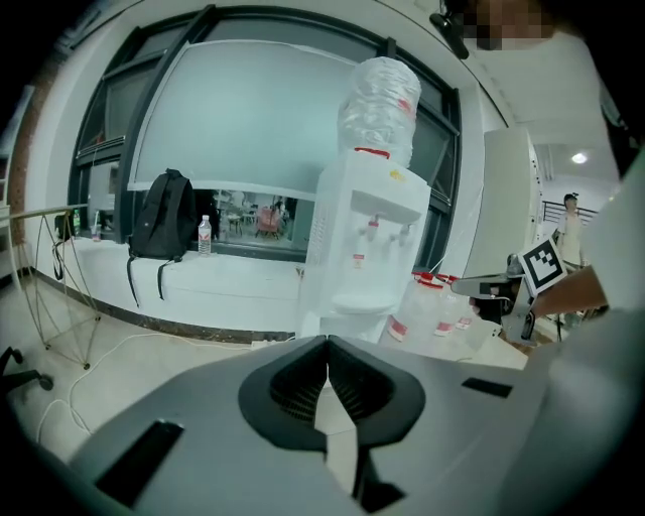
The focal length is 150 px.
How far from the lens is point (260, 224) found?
3.005ft

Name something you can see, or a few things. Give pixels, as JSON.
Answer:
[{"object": "clear bottle", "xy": [378, 102]}, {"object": "backpack", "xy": [159, 217]}]

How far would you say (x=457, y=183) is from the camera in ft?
3.519

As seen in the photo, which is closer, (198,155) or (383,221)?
(383,221)

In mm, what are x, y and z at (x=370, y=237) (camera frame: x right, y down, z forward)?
(131, -60, 419)

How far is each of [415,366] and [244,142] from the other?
1.128 meters

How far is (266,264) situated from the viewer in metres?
0.813

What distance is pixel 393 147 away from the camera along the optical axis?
1.190 ft

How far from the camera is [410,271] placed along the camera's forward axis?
463 mm

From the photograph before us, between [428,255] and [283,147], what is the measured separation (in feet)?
5.154

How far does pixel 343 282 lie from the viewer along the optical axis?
16.72 inches

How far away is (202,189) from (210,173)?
112 millimetres

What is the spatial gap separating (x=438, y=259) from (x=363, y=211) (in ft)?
4.425

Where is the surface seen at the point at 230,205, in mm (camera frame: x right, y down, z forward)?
(-583, -334, 834)

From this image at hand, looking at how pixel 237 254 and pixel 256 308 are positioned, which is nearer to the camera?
pixel 256 308

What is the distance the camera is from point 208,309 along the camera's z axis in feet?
1.923

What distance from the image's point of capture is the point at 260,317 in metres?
0.663
